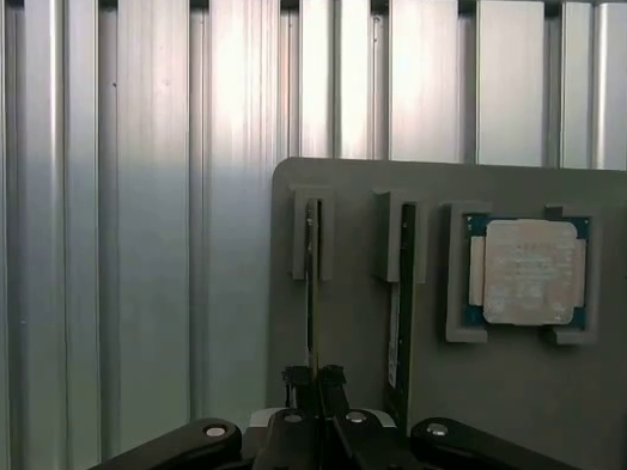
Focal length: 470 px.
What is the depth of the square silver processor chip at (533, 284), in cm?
19.4
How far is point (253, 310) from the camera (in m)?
0.207
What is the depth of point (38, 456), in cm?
20.7
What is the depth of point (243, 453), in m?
0.100
